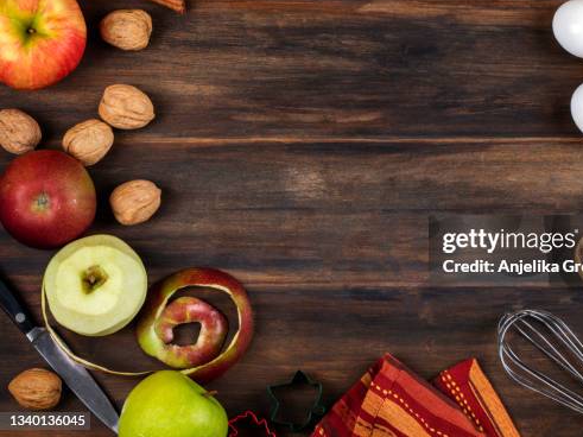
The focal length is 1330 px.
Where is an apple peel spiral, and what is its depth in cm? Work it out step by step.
Pixel: (185, 314)
Endpoints: (59, 344), (252, 316)
Size in pixels = √((252 - 59)² + (344 - 316)²) = 195 px
Actual size ≈ 16.1 cm
Distance from the camera = focal length × actual size / size in pixels = 1330 × 16.1 / 195 = 109.8 cm
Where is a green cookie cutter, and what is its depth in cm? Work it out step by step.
Pixel: (311, 412)
Endpoints: (274, 424), (317, 381)
Size in pixels = √((317 - 274)² + (424 - 381)²) = 61 px
Actual size ≈ 5.0 cm
Distance from the camera = focal length × actual size / size in pixels = 1330 × 5.0 / 61 = 109.0 cm
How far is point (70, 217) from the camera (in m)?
1.07
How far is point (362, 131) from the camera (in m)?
1.13
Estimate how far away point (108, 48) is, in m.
1.13
